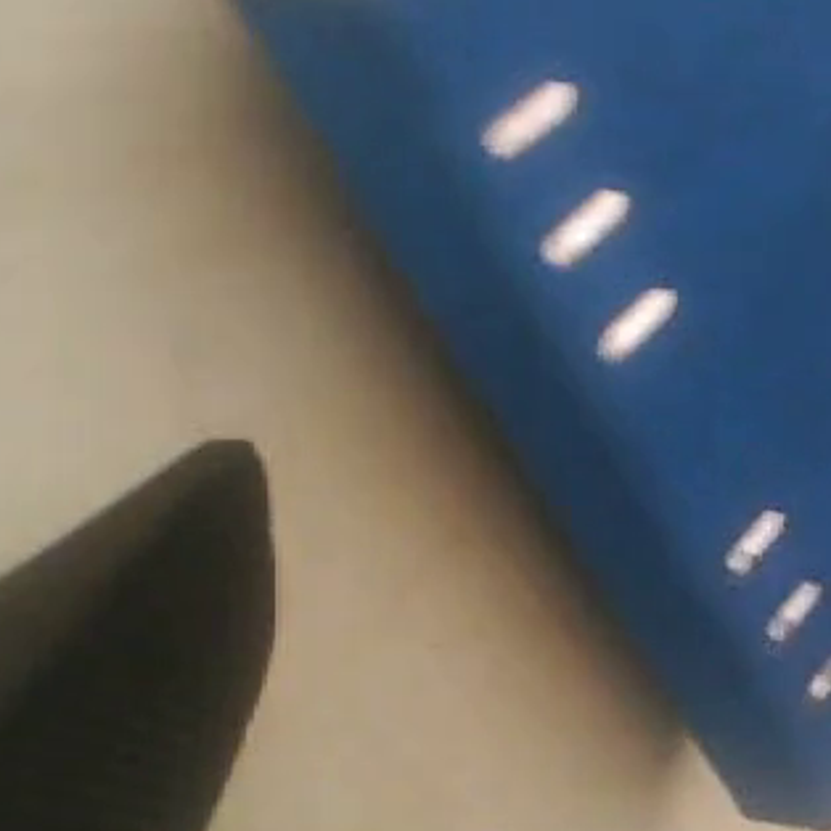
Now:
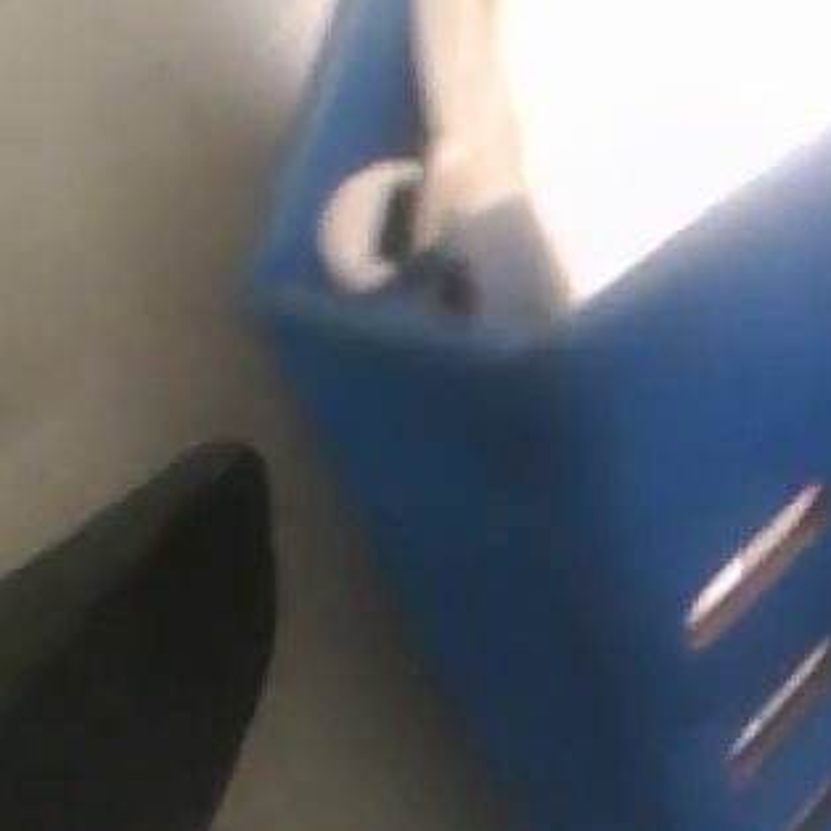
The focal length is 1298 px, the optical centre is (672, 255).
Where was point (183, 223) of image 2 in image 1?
[158, 87]
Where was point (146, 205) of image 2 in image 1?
[121, 68]
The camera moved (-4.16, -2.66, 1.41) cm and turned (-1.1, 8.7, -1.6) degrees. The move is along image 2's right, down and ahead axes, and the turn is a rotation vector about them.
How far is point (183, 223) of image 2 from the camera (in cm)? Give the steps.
Match in image 1: (158, 87)
Lens distortion: small
With the camera's turn undone = (158, 87) rotated by (1.1, -8.7, 1.6) degrees = (-83, 29)
Parallax in x = -83 - 183 = -266 px
Pixels from centre = -83 - 672 = -755 px
Depth = (focal length · move right - pixels from centre · move ahead) / parallax = (1298 · (-4.16) - (-755) · 1.41) / (-266) = (-5399.68 - (-1064.55)) / (-266) = -4335.13 / (-266) = 16.3 cm
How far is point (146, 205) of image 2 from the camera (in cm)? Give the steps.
Match in image 1: (121, 68)
Lens distortion: small
With the camera's turn undone = (121, 68) rotated by (1.1, -8.7, 1.6) degrees = (-125, 7)
Parallax in x = -125 - 146 = -271 px
Pixels from centre = -125 - 672 = -797 px
Depth = (focal length · move right - pixels from centre · move ahead) / parallax = (1298 · (-4.16) - (-797) · 1.41) / (-271) = (-5399.68 - (-1123.77)) / (-271) = -4275.91 / (-271) = 15.8 cm
